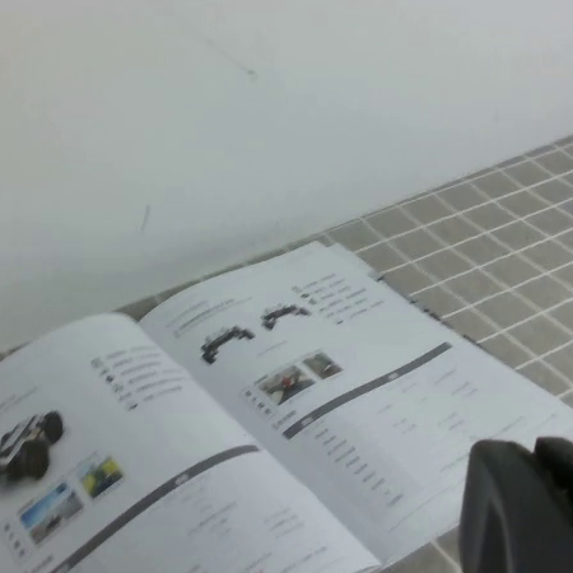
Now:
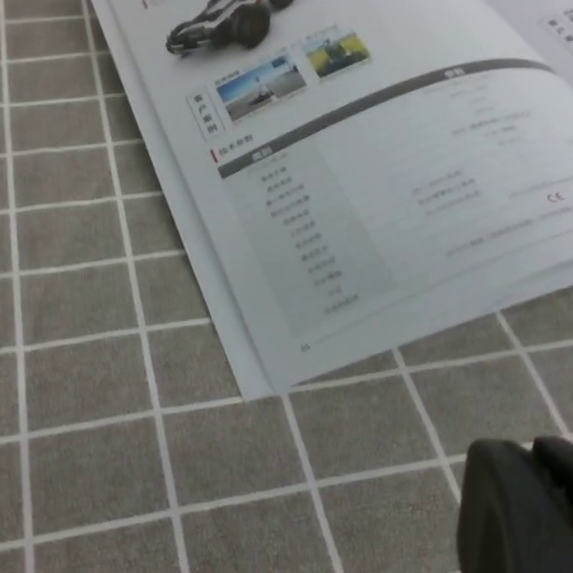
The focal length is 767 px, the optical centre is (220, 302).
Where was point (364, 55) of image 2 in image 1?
[120, 475]
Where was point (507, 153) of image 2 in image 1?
[224, 542]
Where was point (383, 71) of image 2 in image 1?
[135, 487]
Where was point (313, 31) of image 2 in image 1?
[81, 458]
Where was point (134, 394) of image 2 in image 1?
out of view
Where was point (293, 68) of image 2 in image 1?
[72, 492]
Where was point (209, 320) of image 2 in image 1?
out of view
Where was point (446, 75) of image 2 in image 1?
[176, 483]
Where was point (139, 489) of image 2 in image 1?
out of view
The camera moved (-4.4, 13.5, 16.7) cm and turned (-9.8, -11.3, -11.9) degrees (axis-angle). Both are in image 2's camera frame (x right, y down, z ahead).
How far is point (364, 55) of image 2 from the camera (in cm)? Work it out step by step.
Match in image 1: (120, 475)
Lens distortion: small
With the camera's turn undone = (120, 475) rotated by (9.8, 11.3, 11.9) degrees = (253, 333)
Disparity in y = 333 - 55 = 278 px
Pixels from centre = 333 - 302 = 31 px
Depth = (focal length * move down - pixels from centre * move ahead) / disparity = (767 * 13.5 - 31 * 16.7) / 278 = (10354.5 - 517.7) / 278 = 9836.8 / 278 = 35.4 cm
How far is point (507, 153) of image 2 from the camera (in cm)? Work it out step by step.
Match in image 1: (224, 542)
Lens distortion: small
With the camera's turn undone = (224, 542) rotated by (9.8, 11.3, 11.9) degrees = (338, 418)
Disparity in y = 418 - 153 = 265 px
Pixels from centre = 418 - 302 = 116 px
Depth = (focal length * move down - pixels from centre * move ahead) / disparity = (767 * 13.5 - 116 * 16.7) / 265 = (10354.5 - 1937.2) / 265 = 8417.3 / 265 = 31.8 cm
